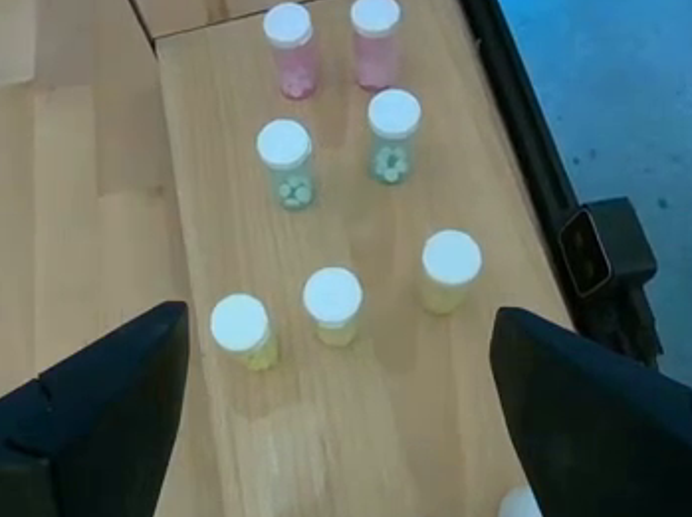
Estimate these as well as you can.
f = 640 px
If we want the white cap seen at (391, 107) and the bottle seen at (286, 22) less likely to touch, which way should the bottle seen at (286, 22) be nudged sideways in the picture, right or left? left
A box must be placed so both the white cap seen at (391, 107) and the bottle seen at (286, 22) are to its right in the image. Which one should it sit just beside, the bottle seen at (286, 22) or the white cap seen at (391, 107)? the bottle
